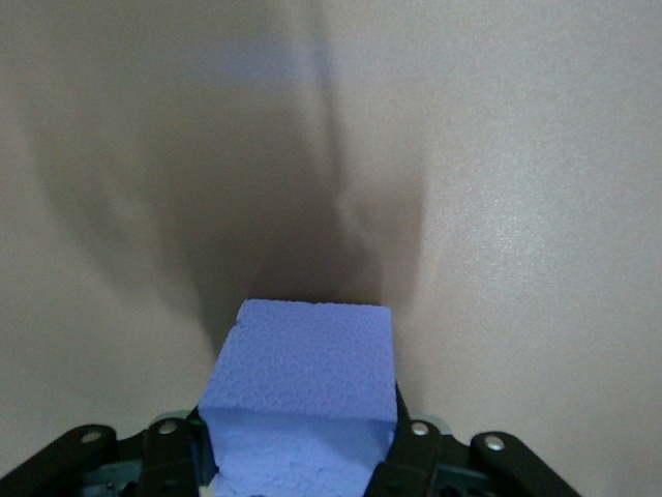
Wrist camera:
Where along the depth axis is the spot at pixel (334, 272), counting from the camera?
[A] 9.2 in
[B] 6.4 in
[B]
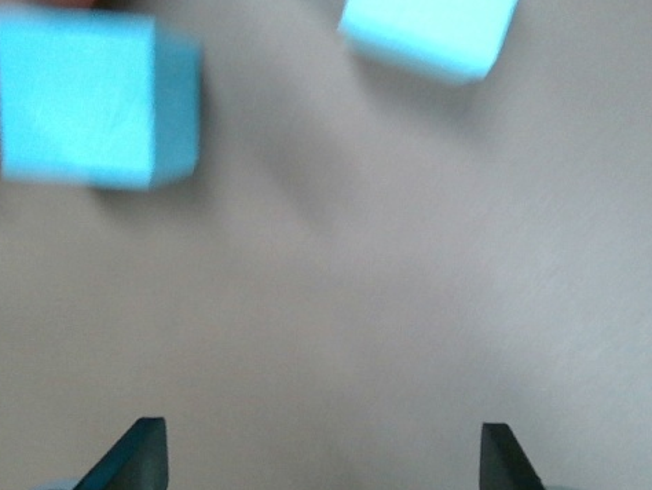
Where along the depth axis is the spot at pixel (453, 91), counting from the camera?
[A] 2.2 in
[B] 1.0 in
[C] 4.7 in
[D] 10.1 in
[D]
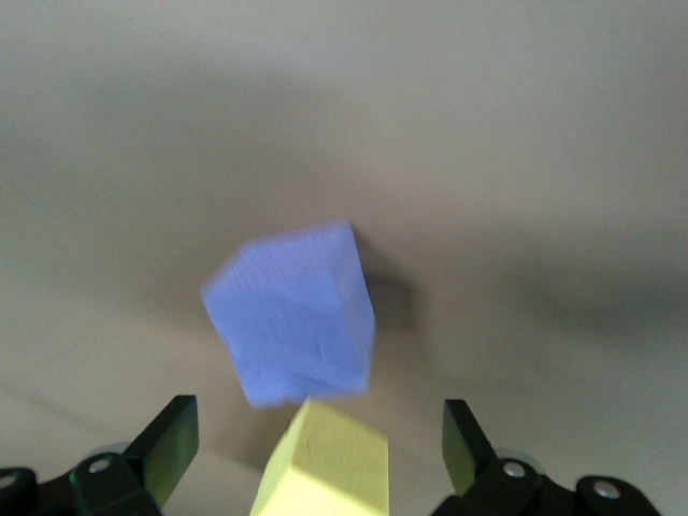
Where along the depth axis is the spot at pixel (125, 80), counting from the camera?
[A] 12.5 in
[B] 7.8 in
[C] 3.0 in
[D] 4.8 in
[B]
